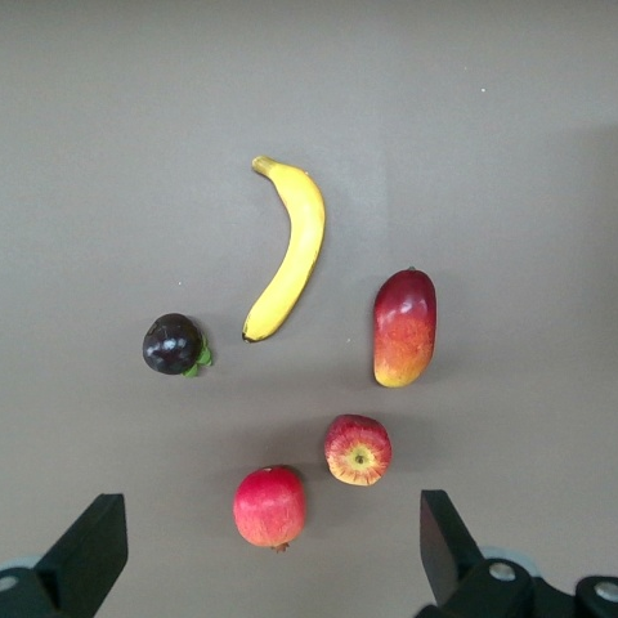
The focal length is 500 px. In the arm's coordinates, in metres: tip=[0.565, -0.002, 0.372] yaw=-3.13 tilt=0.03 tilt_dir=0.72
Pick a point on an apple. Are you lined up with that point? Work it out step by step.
Apple: pixel (357, 443)
Where the gripper would land: (306, 334)
Error right in the image ≈ 0.050 m
Error up in the image ≈ -0.100 m
Image right, in the arm's axes = (cos(yaw), sin(yaw)) = (cos(-3.13), sin(-3.13)) = (-1.000, -0.012)
Image up, in the arm's axes = (-sin(yaw), cos(yaw)) = (0.012, -1.000)
Move = error right × image right + error up × image up = 0.050 × (-1.000, -0.012) + (-0.100) × (0.012, -1.000) = (-0.051, 0.099) m
Goal = tip + move = (0.565, -0.002) + (-0.051, 0.099) = (0.514, 0.097) m
Length of the move = √((-0.051)² + 0.099²) = 0.111 m
Lined up (within 0.02 m)? 0.111 ≥ 0.02, so no
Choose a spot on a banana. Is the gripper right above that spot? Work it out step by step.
Banana: pixel (299, 193)
Where the gripper would land: (306, 334)
Error right in the image ≈ -0.004 m
Error up in the image ≈ 0.146 m
Image right, in the arm's axes = (cos(yaw), sin(yaw)) = (cos(-3.13), sin(-3.13)) = (-1.000, -0.012)
Image up, in the arm's axes = (-sin(yaw), cos(yaw)) = (0.012, -1.000)
Move = error right × image right + error up × image up = -0.004 × (-1.000, -0.012) + 0.146 × (0.012, -1.000) = (0.006, -0.146) m
Goal = tip + move = (0.565, -0.002) + (0.006, -0.146) = (0.571, -0.148) m
Length of the move = √(0.006² + (-0.146)²) = 0.146 m
Lined up (within 0.02 m)? 0.146 ≥ 0.02, so no
